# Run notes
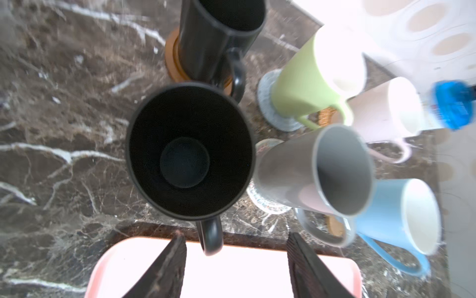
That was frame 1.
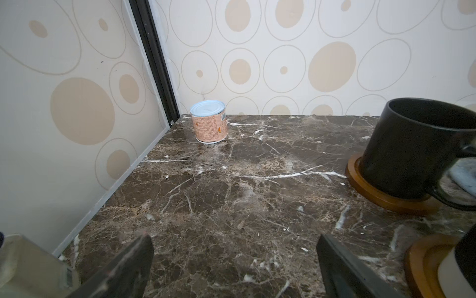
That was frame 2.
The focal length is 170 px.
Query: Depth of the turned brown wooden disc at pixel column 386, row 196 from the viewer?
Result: Roughly 0.218 metres.
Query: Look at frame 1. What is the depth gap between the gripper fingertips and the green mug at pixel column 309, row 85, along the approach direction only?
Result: I'd say 0.145 metres.
